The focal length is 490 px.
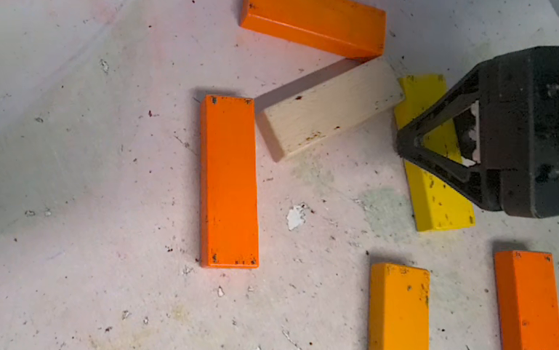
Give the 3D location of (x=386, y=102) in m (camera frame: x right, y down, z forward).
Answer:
(0.060, -0.040, 0.315)

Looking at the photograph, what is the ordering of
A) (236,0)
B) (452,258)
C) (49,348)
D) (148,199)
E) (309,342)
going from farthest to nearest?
(452,258), (236,0), (309,342), (148,199), (49,348)

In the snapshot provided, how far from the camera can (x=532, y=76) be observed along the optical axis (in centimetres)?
22.8

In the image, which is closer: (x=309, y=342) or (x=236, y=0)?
(x=309, y=342)

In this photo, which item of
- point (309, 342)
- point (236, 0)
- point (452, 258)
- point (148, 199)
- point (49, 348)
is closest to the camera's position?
point (49, 348)

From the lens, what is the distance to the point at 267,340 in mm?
268

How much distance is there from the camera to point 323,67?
0.316 m

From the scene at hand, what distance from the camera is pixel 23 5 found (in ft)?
0.816

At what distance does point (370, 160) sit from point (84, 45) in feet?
0.593

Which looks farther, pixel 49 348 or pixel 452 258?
pixel 452 258

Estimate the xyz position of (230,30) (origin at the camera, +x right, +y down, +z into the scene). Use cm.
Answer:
(-3.2, -8.0, 29.6)

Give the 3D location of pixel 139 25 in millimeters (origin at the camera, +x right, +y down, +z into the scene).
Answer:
(-82, -81, 274)

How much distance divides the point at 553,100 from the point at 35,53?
9.60 inches

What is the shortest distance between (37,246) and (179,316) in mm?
81

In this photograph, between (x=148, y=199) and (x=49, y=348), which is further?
(x=148, y=199)

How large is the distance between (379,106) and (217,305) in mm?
146

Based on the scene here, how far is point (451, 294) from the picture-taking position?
319mm

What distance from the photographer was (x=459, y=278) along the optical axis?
0.324 m

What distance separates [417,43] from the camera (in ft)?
1.136

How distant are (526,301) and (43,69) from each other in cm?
30.2

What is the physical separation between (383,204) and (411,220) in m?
0.020

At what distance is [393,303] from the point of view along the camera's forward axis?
0.287 meters

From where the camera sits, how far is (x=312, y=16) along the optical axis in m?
0.300
